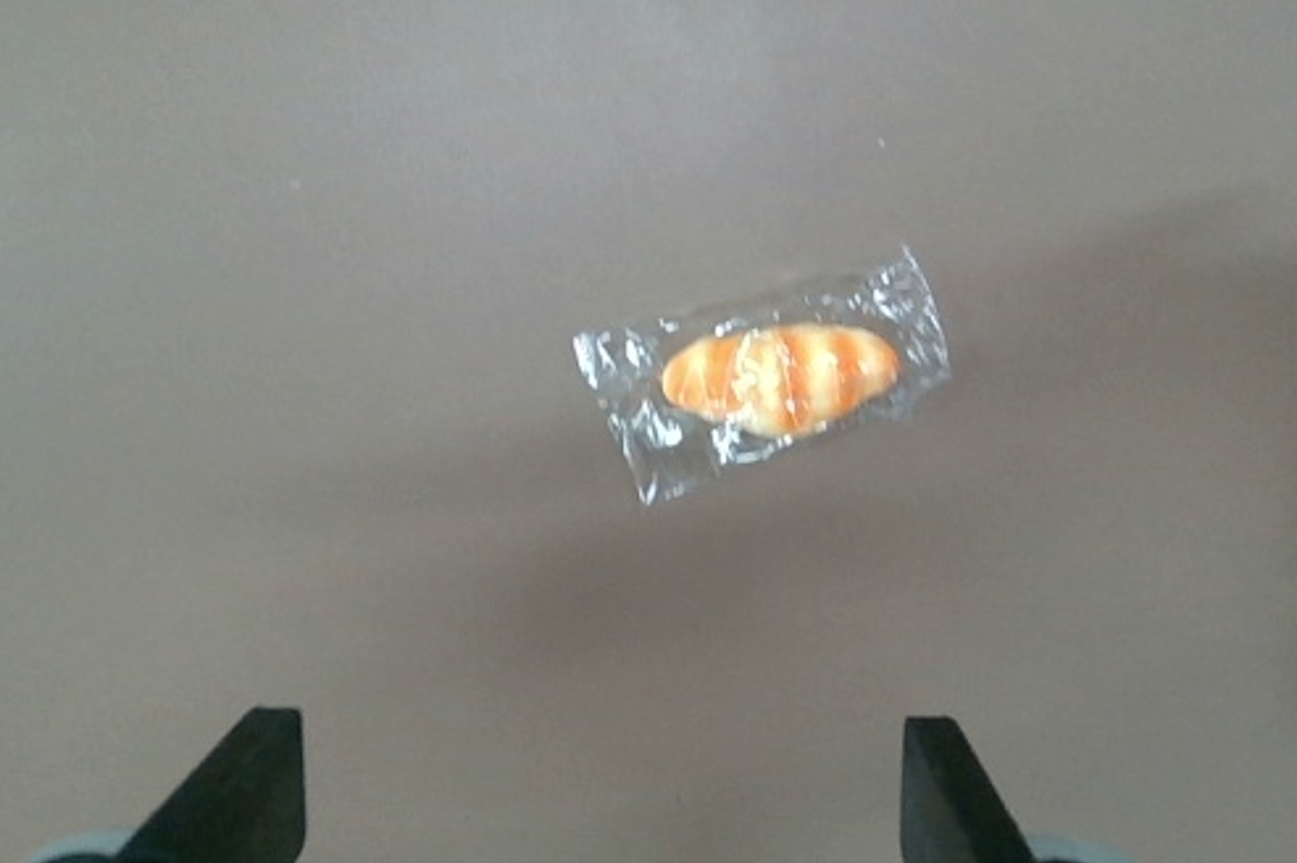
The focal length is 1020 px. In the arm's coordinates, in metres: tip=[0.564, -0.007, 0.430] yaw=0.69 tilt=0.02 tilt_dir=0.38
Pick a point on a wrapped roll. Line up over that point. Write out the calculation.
Wrapped roll: at (769, 377)
Spot straight below the gripper: (628, 312)
Gap right in the picture ≈ 0.079 m
Gap up in the picture ≈ -0.035 m
Picture right, in the arm's axes = (cos(yaw), sin(yaw)) = (cos(0.69), sin(0.69)) = (0.771, 0.637)
Picture up, in the arm's axes = (-sin(yaw), cos(yaw)) = (-0.637, 0.771)
Move = gap right · picture right + gap up · picture up = 0.079 · (0.771, 0.637) + (-0.035) · (-0.637, 0.771) = (0.083, 0.023) m
New position = tip + move = (0.564, -0.007) + (0.083, 0.023) = (0.647, 0.016) m
Length of the move = √(0.083² + 0.023²) = 0.086 m
Lined up already (within 0.02 m)? 0.086 ≥ 0.02, so no
